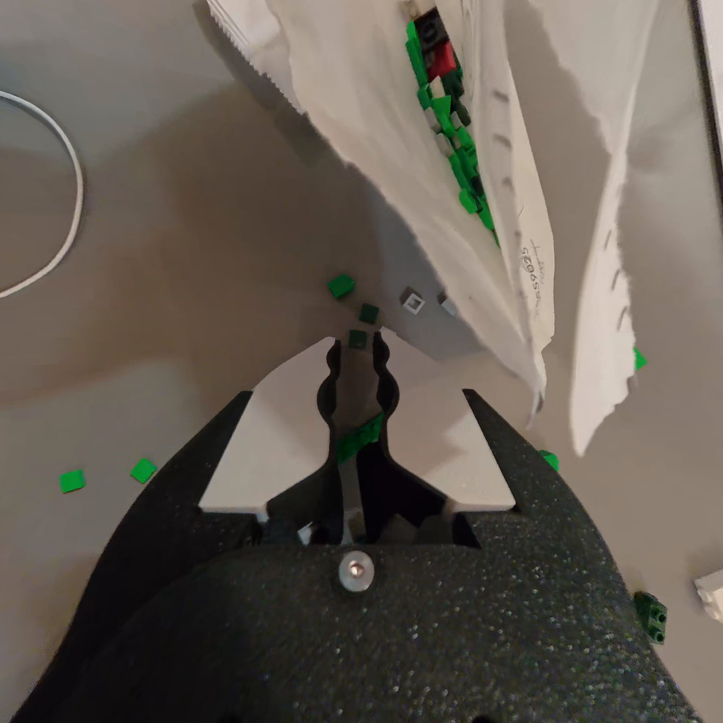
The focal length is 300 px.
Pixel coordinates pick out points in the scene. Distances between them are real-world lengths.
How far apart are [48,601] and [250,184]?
0.215 m

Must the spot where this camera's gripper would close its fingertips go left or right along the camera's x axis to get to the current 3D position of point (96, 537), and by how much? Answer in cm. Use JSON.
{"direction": "left", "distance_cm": 12.0}

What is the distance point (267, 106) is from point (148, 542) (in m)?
0.189

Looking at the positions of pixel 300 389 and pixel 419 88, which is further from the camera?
pixel 419 88

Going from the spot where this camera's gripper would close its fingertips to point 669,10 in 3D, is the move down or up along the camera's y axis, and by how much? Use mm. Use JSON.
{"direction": "up", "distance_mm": 176}

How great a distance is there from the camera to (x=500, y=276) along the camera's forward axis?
104 millimetres

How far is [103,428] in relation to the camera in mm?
142

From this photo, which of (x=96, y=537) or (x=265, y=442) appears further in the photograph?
(x=96, y=537)

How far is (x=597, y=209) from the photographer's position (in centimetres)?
15.4

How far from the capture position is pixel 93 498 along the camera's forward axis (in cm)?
14.0

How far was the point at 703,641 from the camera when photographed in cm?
14.2

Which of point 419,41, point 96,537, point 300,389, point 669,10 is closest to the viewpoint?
point 300,389

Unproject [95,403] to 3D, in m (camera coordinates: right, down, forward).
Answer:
(-0.125, 0.020, 0.143)

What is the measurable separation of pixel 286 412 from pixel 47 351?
0.463 feet

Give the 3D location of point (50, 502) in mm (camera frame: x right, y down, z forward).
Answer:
(-143, 65, 140)

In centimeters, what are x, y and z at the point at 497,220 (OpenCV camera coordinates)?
(4.3, -4.5, 9.7)

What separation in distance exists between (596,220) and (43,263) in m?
0.272

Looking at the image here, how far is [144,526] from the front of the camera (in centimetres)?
6.0

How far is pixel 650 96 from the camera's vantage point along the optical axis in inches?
6.22

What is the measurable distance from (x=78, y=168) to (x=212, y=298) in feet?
0.290

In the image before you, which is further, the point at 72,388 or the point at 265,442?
the point at 72,388

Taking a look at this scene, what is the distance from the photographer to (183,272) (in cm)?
14.8

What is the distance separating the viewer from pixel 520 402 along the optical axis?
0.148 metres

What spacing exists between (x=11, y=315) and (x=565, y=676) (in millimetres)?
228

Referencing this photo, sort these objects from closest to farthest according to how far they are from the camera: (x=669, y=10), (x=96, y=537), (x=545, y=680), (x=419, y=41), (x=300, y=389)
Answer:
(x=545, y=680) < (x=300, y=389) < (x=419, y=41) < (x=96, y=537) < (x=669, y=10)

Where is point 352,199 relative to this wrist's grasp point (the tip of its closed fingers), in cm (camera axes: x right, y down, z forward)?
(-0.3, -7.2, 0.8)

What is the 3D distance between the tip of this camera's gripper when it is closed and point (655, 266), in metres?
0.155
